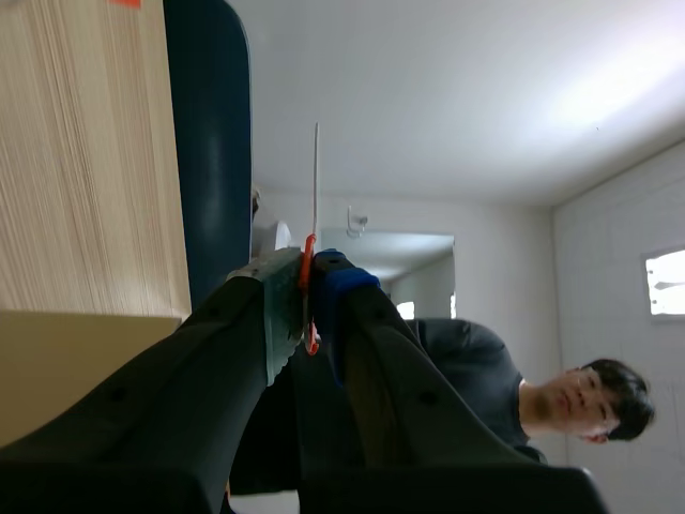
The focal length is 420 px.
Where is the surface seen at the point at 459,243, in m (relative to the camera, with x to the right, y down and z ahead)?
(0.773, -0.075, 2.921)

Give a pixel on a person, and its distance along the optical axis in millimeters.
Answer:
(583, 402), 959 millimeters

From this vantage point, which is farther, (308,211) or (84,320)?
(308,211)

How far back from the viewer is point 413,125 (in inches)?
78.81

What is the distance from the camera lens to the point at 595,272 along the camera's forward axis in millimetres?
2494

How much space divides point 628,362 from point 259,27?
2396 millimetres

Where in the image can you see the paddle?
(316, 182)

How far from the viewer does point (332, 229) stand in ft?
9.734

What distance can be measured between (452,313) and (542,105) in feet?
4.946

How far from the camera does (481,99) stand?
175.7 centimetres

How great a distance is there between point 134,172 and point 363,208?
2.582m

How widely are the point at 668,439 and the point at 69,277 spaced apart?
255.8 cm

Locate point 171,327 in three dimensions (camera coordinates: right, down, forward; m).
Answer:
(-0.092, 0.038, 0.216)

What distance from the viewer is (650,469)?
206.5cm

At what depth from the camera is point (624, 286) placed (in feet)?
7.463

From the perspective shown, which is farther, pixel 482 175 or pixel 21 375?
pixel 482 175

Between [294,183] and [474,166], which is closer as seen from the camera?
[474,166]

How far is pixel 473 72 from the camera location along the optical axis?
1587 mm

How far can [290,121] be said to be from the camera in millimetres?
2013
